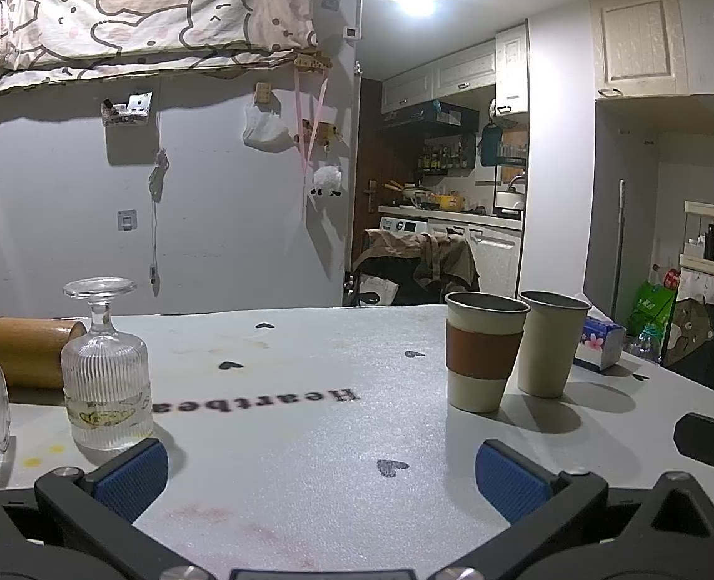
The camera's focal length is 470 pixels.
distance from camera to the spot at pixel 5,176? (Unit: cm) 99.9 cm
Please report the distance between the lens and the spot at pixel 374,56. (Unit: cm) 291.5 cm
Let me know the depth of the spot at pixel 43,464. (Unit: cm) 26.7 cm
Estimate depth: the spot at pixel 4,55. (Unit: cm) 87.7 cm
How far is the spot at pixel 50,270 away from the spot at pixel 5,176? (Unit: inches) 12.2 in
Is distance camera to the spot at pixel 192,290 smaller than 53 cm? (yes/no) No
